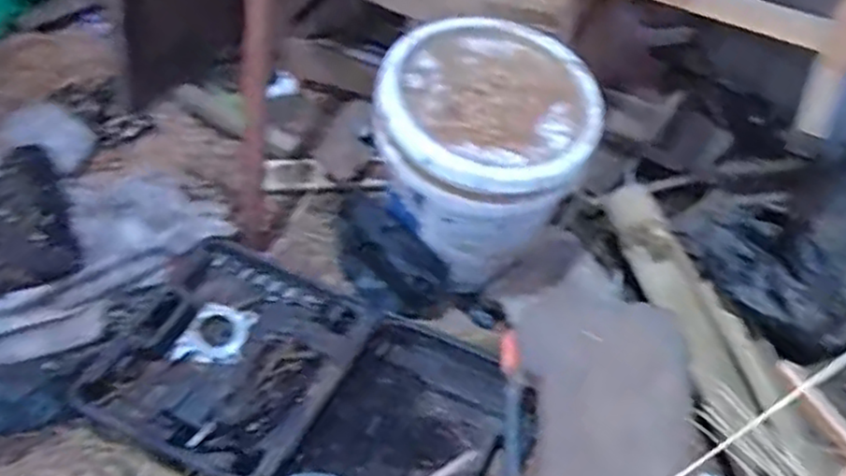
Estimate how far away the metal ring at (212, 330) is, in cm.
103.4
